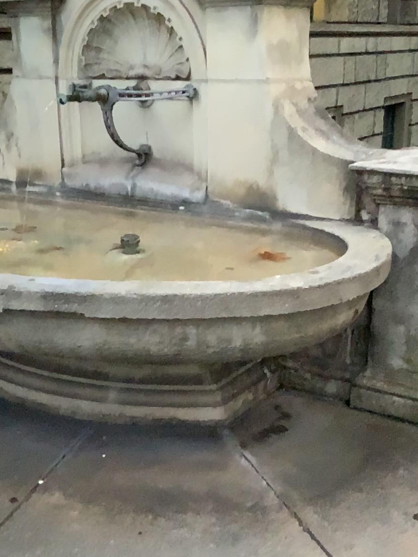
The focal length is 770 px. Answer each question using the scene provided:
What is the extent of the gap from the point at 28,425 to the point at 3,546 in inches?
31.8

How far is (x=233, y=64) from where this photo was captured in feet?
11.2

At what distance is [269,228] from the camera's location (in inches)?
137

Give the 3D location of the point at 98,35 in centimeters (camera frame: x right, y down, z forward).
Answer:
(-55, -121, 388)

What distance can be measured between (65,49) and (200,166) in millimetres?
951

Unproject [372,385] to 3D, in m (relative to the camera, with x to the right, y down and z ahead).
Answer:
(0.70, 0.46, 3.31)

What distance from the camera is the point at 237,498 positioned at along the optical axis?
2699 mm

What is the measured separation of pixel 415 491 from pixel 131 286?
4.12 feet

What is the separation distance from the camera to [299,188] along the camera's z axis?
336 cm

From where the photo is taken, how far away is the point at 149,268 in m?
3.11

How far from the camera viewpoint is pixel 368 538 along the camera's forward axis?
8.10 ft

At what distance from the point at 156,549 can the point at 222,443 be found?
71 centimetres

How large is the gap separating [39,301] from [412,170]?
148 centimetres

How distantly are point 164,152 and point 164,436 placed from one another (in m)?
1.45

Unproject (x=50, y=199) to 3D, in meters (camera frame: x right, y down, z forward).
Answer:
(-0.85, -0.43, 4.18)

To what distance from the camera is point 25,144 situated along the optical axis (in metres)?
4.20

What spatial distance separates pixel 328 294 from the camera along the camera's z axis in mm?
2600

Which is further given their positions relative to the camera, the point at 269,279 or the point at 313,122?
the point at 313,122

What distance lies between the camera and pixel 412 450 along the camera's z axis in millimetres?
3030
